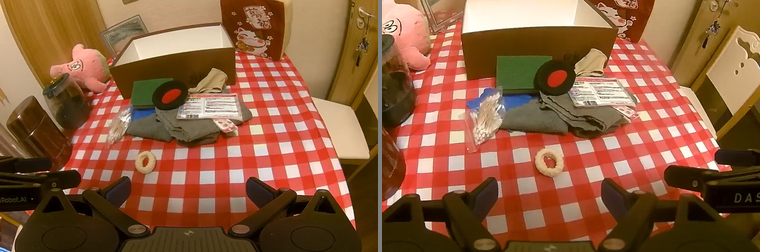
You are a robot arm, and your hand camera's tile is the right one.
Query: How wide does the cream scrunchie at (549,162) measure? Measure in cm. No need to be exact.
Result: 5 cm
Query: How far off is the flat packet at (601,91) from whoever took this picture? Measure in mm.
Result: 433 mm
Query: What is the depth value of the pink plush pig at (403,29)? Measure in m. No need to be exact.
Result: 0.37 m
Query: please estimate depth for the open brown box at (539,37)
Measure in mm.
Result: 417 mm
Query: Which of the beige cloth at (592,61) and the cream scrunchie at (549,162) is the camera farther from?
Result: the beige cloth
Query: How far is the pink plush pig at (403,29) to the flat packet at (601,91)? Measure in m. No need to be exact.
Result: 0.46 m
